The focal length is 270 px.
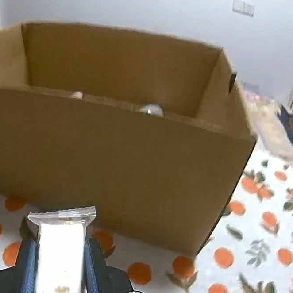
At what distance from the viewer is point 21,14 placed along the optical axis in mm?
1905

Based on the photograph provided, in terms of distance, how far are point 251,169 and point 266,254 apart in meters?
0.131

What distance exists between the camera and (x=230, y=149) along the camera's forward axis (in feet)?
0.520

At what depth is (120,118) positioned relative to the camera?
0.161m

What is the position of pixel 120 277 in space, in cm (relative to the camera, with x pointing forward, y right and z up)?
(9.0, -0.7, -4.6)

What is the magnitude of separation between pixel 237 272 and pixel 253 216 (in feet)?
0.253

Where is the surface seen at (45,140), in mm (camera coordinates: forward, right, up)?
(182, -70, 5)

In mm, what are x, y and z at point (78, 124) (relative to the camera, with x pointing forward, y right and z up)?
(170, -42, 14)

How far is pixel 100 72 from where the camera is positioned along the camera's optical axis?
0.390 m

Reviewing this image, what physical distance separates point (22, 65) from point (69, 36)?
0.300ft

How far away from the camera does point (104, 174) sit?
0.191 meters

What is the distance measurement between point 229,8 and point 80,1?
1.110 meters

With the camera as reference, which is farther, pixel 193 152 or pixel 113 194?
pixel 113 194

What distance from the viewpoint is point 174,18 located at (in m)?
1.879

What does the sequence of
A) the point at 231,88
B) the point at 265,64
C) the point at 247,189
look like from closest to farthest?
the point at 231,88 → the point at 247,189 → the point at 265,64

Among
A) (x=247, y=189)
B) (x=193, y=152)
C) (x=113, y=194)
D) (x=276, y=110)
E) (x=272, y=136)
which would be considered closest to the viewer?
(x=193, y=152)

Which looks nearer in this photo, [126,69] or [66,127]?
[66,127]

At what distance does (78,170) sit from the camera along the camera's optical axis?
19.3cm

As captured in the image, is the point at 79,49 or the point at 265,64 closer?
the point at 79,49

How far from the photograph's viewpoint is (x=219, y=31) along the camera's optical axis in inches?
74.53

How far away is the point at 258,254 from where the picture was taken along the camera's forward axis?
0.237 m

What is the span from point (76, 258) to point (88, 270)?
0.45 inches

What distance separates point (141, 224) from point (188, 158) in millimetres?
76
